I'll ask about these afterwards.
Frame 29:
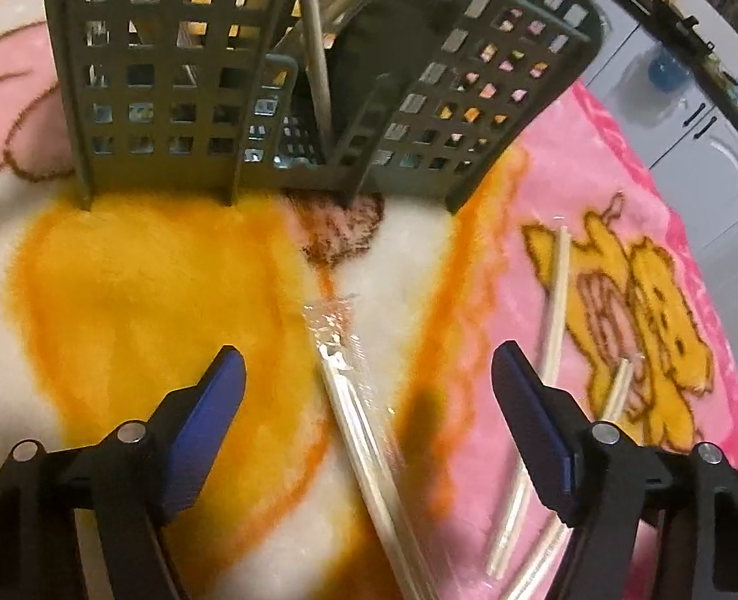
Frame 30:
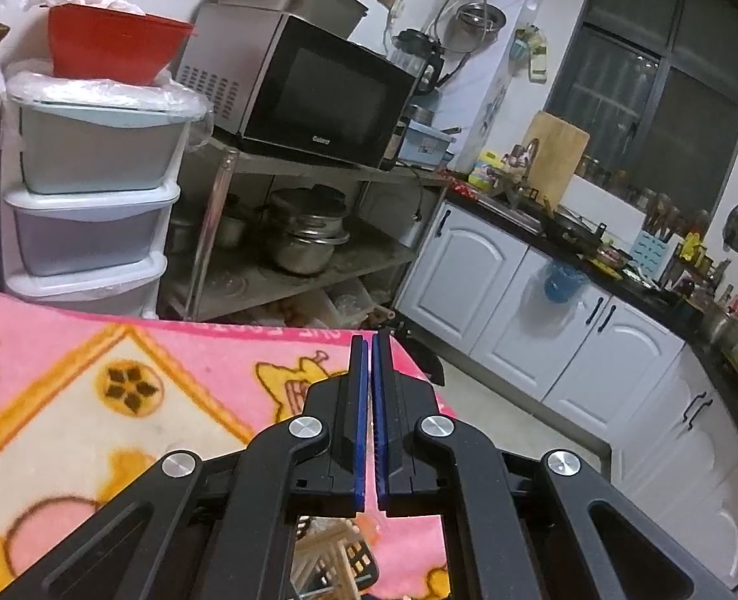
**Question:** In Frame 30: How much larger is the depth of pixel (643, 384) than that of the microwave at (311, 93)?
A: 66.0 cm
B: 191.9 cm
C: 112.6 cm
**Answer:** A

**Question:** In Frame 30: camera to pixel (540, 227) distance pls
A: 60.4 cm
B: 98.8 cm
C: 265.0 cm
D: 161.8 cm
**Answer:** D

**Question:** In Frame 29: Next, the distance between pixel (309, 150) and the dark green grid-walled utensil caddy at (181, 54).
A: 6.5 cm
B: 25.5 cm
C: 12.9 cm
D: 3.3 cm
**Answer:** A

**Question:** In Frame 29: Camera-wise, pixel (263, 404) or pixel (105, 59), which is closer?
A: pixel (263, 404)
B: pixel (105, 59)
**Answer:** B

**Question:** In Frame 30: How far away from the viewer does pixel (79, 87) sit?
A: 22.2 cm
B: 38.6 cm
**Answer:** B

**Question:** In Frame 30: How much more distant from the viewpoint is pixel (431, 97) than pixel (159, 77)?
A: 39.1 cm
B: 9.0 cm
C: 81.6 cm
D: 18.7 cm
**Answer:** C

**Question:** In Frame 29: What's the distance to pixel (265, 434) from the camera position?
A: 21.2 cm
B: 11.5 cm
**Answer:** B

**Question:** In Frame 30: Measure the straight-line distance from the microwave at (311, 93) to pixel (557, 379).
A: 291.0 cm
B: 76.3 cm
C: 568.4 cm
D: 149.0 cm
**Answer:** D

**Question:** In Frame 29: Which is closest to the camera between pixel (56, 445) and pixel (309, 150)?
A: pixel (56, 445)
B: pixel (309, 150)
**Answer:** A

